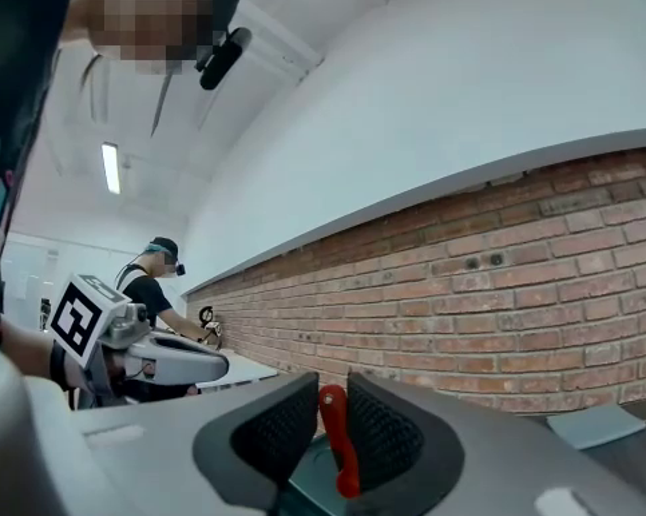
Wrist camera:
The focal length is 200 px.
> Is the point at (213,293) in excess of 400 centimetres from the lens? Answer yes or no.
No
> is the point at (249,372) more distant from the lens than the point at (476,393)
Answer yes or no.
Yes
> Given 210 centimetres, is the point at (285,341) nearer the camera than that? Answer yes or no.
Yes
